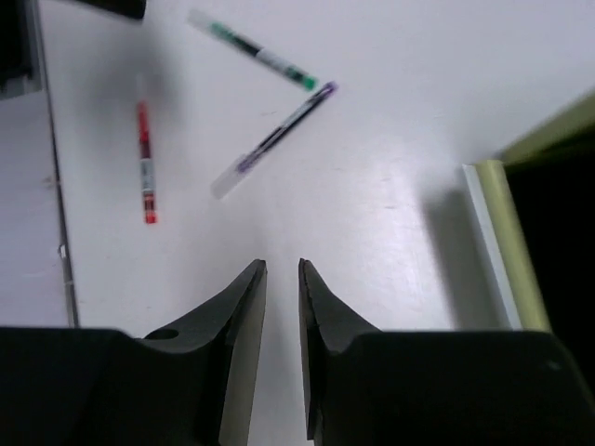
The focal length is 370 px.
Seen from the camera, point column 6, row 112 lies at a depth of 35.4 cm.
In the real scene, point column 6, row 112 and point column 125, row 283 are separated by 21.2 cm, point to point.
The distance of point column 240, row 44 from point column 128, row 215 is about 19.0 cm.
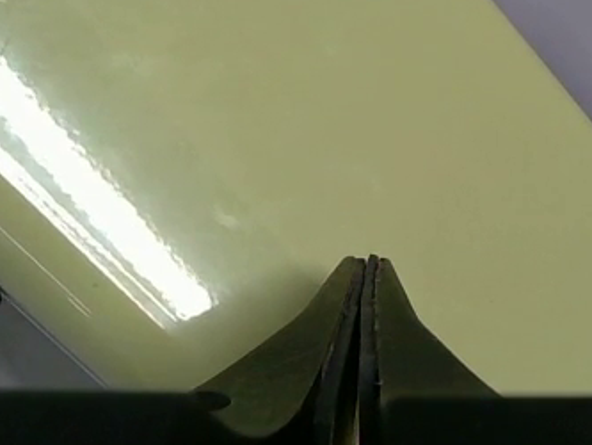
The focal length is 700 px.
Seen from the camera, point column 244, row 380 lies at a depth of 8.5 cm.
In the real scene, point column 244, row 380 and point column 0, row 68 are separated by 9.4 cm, point to point.
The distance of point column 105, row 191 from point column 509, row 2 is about 35.6 cm.
